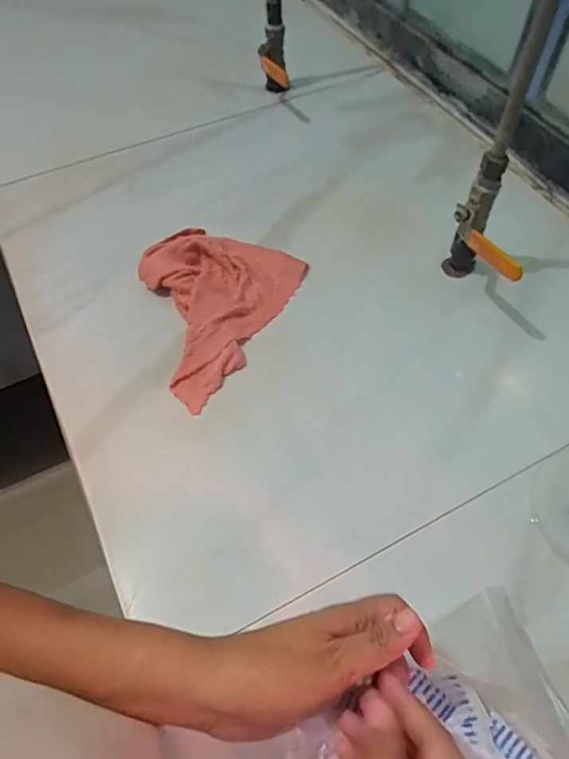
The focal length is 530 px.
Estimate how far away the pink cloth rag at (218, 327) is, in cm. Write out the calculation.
Endpoints: (298, 258), (191, 414)
Real size ≈ 19.3 cm
Size in pixels = sqrt((298 - 191)^2 + (414 - 258)^2) = 189 px
Depth = focal length * real size / size in pixels = 530 * 19.3 / 189 = 54.1 cm
